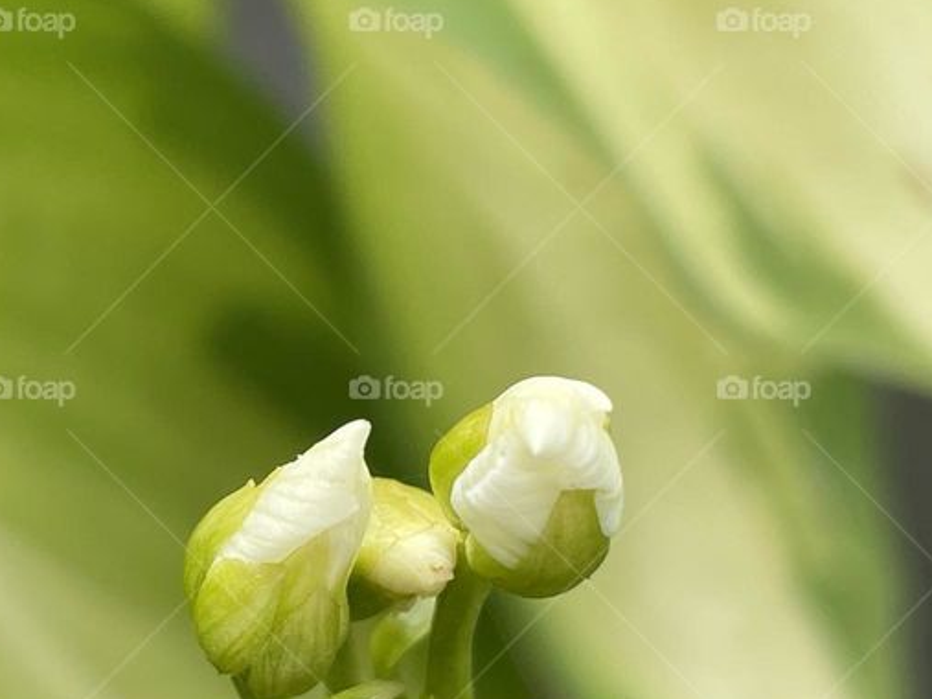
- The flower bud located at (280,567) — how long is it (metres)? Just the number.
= 0.013
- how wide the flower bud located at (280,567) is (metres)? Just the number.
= 0.007
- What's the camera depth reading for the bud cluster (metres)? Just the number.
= 0.091
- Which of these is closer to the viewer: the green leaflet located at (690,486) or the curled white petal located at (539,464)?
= curled white petal
